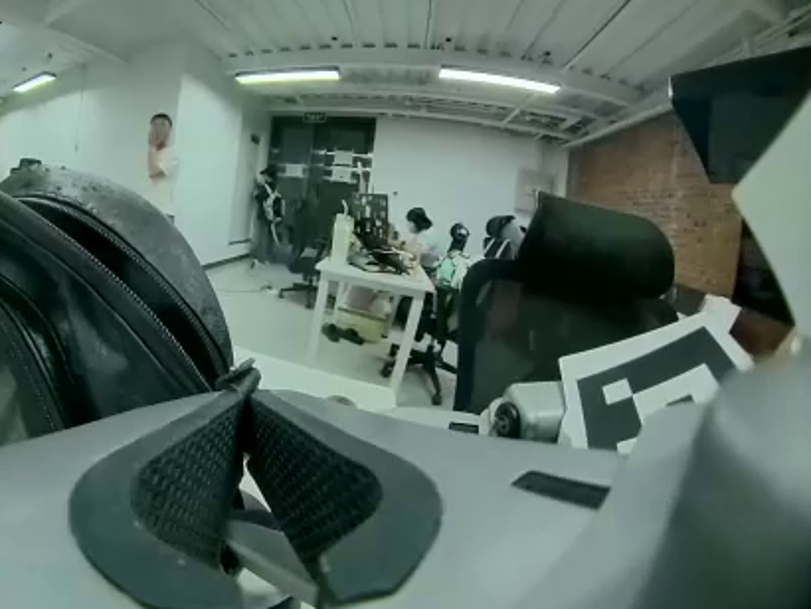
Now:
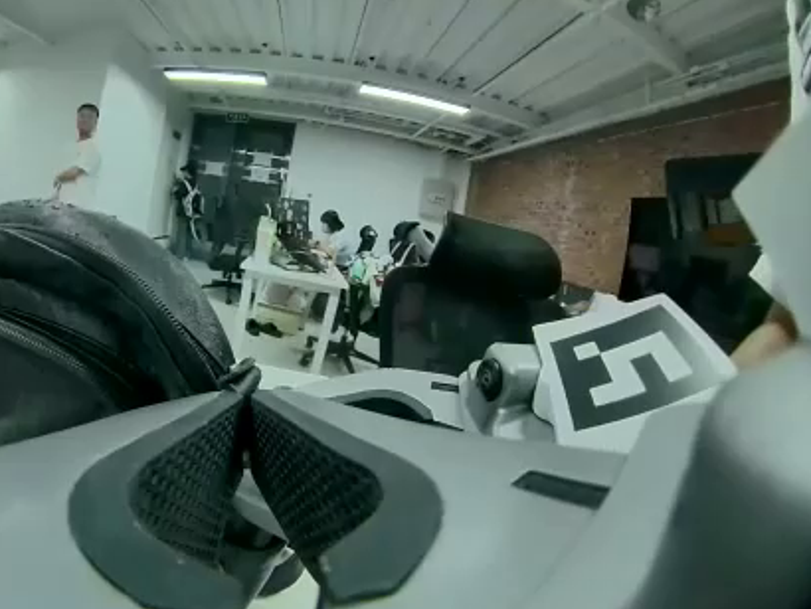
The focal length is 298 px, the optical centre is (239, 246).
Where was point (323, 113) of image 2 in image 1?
[404, 105]
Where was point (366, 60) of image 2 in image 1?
[443, 42]
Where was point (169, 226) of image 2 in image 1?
[250, 230]
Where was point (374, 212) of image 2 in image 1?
[465, 208]
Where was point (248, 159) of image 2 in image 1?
[328, 159]
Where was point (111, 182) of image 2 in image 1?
[189, 188]
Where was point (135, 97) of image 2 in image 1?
[210, 104]
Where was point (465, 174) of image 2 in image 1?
[563, 163]
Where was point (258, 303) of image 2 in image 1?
[338, 307]
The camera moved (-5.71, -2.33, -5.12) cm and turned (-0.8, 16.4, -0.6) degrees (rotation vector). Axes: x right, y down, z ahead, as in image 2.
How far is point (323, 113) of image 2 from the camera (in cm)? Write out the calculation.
Same point in image 1: (404, 105)
Lens distortion: too large to triangulate
Estimated depth ~ 425.8 cm
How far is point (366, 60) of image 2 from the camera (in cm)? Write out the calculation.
Same point in image 1: (443, 42)
Lens distortion: too large to triangulate
Estimated depth ~ 279.5 cm
